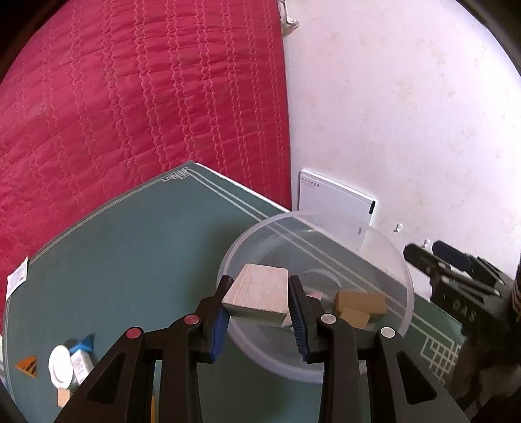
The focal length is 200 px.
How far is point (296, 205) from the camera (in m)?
1.11
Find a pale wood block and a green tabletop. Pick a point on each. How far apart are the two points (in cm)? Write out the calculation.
Pale wood block: pixel (258, 297), depth ≈ 9.0 cm
Green tabletop: pixel (131, 253), depth ≈ 29.0 cm
Offset across the image ≈ 22.3 cm
Depth offset = 29.0 − 9.0 = 20.0 cm
Straight-line distance = √(offset across the image² + depth offset²) = √(22.3² + 20.0²) = 30.0 cm
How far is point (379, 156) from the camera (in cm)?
61.6
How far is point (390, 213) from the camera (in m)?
0.69
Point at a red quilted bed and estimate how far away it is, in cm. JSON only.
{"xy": [131, 98], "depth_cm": 38.1}
